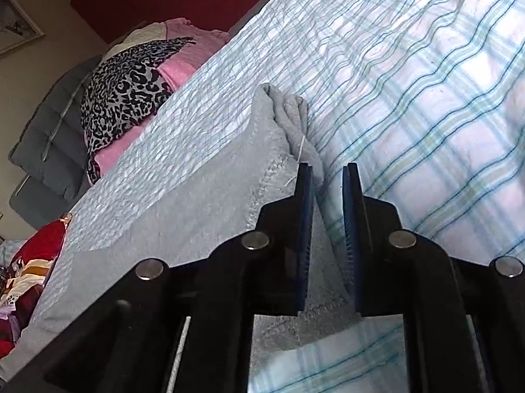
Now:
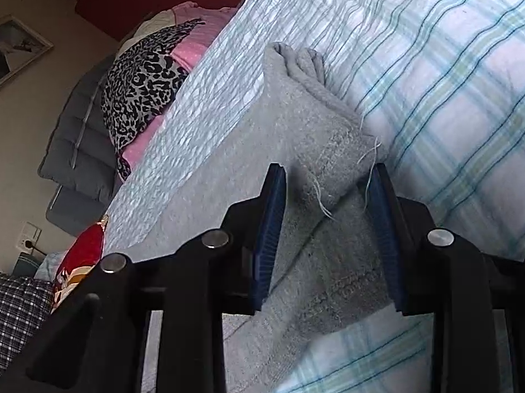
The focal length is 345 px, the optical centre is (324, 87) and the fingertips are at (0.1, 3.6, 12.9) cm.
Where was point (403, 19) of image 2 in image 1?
[386, 88]
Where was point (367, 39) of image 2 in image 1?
[352, 99]
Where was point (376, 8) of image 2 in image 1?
[365, 71]
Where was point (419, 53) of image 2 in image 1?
[395, 122]
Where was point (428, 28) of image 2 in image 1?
[407, 100]
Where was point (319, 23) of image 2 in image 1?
[309, 71]
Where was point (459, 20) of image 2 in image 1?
[435, 98]
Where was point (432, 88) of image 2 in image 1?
[401, 156]
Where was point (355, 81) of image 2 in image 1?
[336, 137]
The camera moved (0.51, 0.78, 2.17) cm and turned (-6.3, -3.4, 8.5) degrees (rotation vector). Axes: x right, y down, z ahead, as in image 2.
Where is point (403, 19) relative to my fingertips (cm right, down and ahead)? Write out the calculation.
Same point in image 1: (386, 88)
Lens distortion: small
Corrected for the turn = (386, 88) rotated by (6.3, 3.4, -8.5) degrees = (404, 39)
Shift in y = 39 - 19 = 20 px
Pixels from centre = 39 - 87 = -48 px
Depth = (focal length × move down - pixels from centre × move ahead) / shift = (345 × 0.78 - (-48) × 2.17) / 20 = (269.1 - (-104.16)) / 20 = 373.26 / 20 = 18.7 cm
Right of the camera ≈ 4.4 cm
Down from the camera ≈ -3.8 cm
Offset = (right, down, depth) - fingertips = (4.4, -3.8, 18.7) - (0.1, 3.6, 12.9) = (4.3, -7.4, 5.8) cm
Between the fingers? no
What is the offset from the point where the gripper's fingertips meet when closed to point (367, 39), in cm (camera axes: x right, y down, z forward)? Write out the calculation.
Same point in image 1: (352, 99)
Lens distortion: small
Corrected for the turn = (352, 99) rotated by (6.3, 3.4, -8.5) degrees = (371, 55)
Shift in y = 55 - 39 = 16 px
Pixels from centre = 55 - 87 = -32 px
Depth = (focal length × move down - pixels from centre × move ahead) / shift = (345 × 0.78 - (-32) × 2.17) / 16 = (269.1 - (-69.44)) / 16 = 338.54 / 16 = 21.2 cm
Right of the camera = (x - centre x) × depth / focal length = (367 - 324) × 21.2 / 345 = 2.6 cm
Down from the camera = (y - centre y) × depth / focal length = (39 - 87) × 21.2 / 345 = -2.9 cm
Offset = (right, down, depth) - fingertips = (2.6, -2.9, 21.2) - (0.1, 3.6, 12.9) = (2.5, -6.5, 8.3) cm
Between the fingers? no
